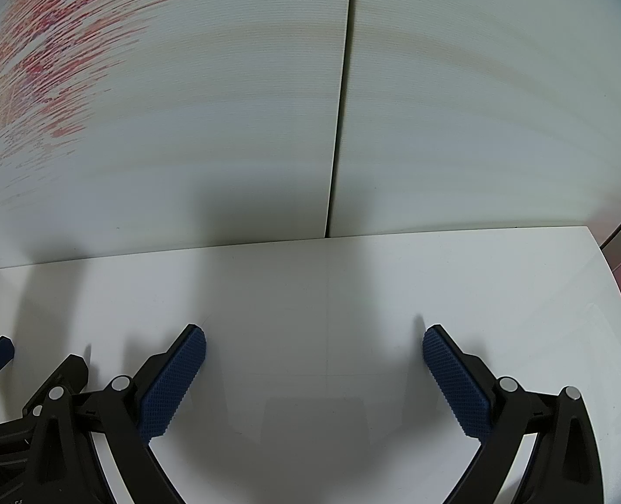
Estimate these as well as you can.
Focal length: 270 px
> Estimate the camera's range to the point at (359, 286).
21.1 centimetres
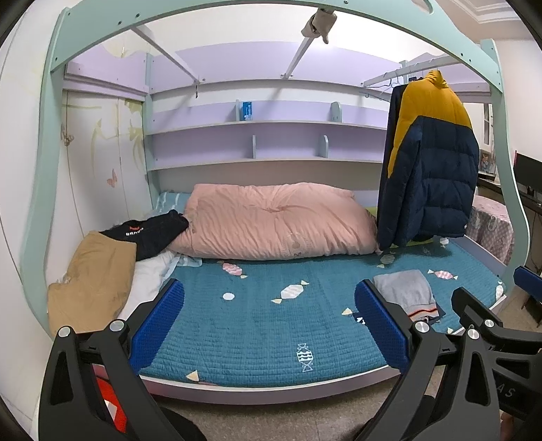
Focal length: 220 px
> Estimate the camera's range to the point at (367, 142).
139.7 centimetres
